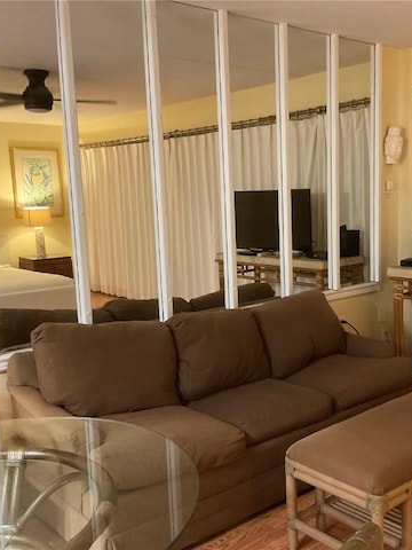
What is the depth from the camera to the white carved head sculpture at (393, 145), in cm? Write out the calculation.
Edges: (393, 125), (393, 164)
True size across the view ≈ 30.1 cm
Size in the image = 164 - 125 = 39 px
Focal length ≈ 590 px
Depth = focal length × true size / size in the image = 590 × 30.1 / 39 = 455.4 cm
